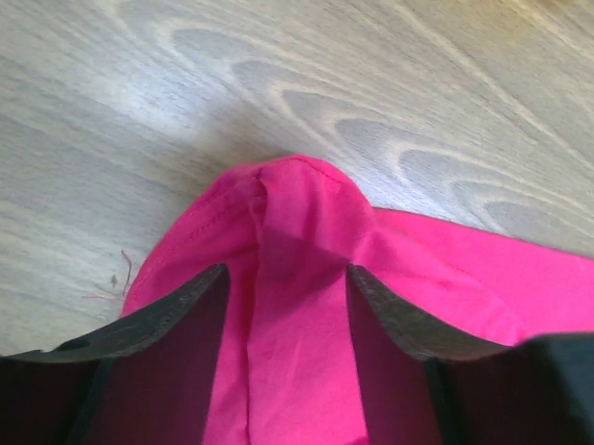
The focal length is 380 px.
Relative to the camera, is pixel (10, 261) nearer than pixel (577, 83)?

yes

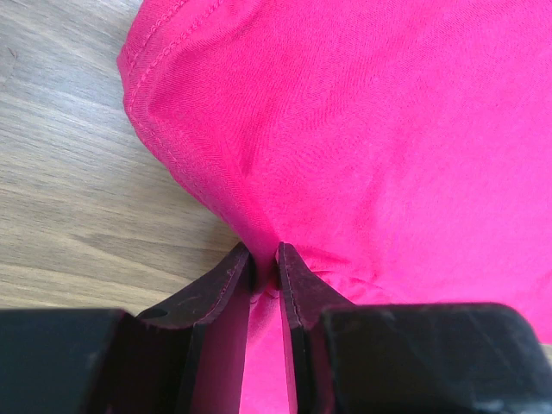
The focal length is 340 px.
Relative to the camera, is pixel (445, 14) nearer than pixel (504, 279)?

yes

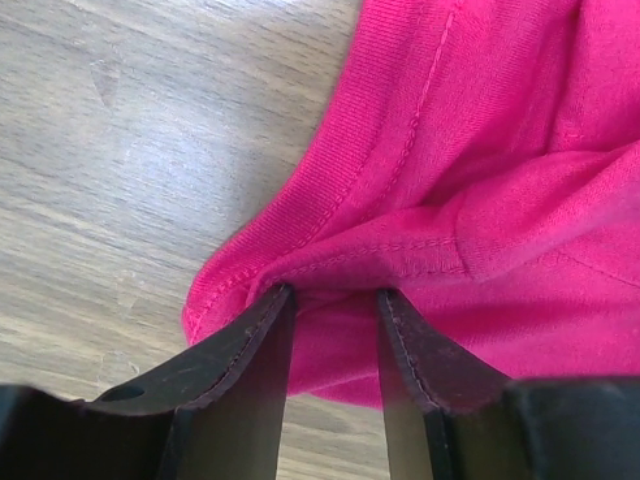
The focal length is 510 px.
Relative to the camera, is pixel (394, 370) nearer than pixel (272, 230)?

yes

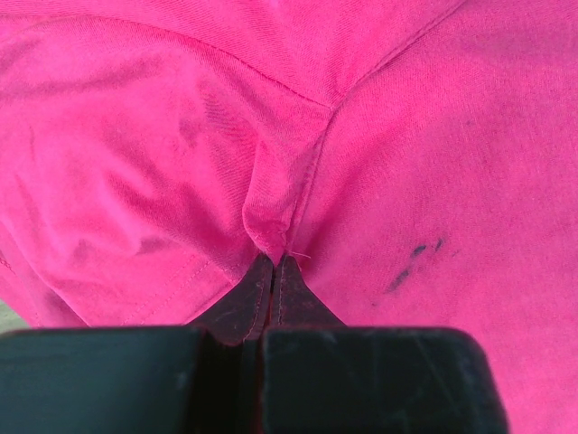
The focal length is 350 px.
Relative to the camera, is pixel (364, 333) nearer than pixel (141, 18)?

yes

